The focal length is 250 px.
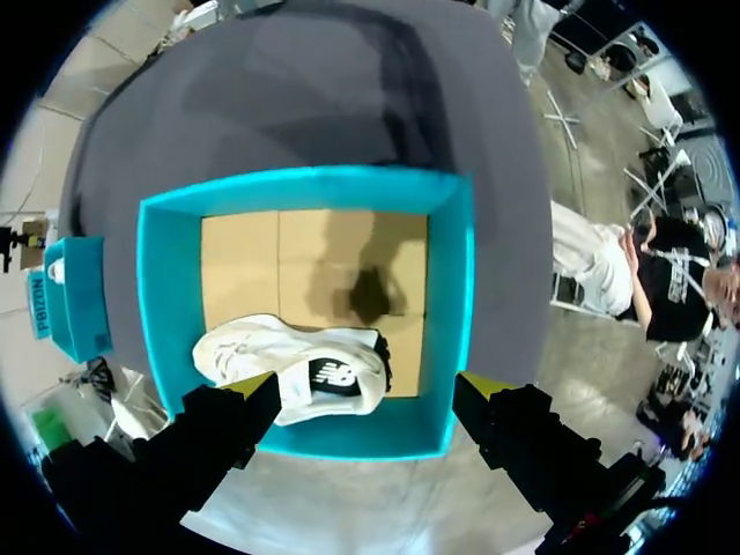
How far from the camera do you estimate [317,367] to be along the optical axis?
30.7 cm

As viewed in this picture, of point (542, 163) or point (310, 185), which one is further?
point (542, 163)

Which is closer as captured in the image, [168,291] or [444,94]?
[168,291]

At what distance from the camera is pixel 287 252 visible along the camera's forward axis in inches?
13.24

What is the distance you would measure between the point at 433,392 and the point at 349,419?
119mm

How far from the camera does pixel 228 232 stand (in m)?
0.33

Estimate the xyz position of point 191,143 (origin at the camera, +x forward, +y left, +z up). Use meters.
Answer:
(0.318, 0.337, 0.264)

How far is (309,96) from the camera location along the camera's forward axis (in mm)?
313

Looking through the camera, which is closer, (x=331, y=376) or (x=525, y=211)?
(x=331, y=376)

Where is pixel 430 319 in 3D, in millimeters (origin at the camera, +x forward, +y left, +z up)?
(317, -83, -49)

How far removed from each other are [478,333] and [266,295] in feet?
1.09

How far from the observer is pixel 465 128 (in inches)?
12.56

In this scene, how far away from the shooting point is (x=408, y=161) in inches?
12.84

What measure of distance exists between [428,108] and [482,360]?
42.5 cm

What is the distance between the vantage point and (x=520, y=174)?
1.069 feet

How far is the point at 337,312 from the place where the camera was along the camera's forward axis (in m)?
0.34

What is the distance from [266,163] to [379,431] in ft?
1.37

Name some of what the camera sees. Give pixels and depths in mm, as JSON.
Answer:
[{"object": "cardboard floor", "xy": [313, 248], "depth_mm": 336}]
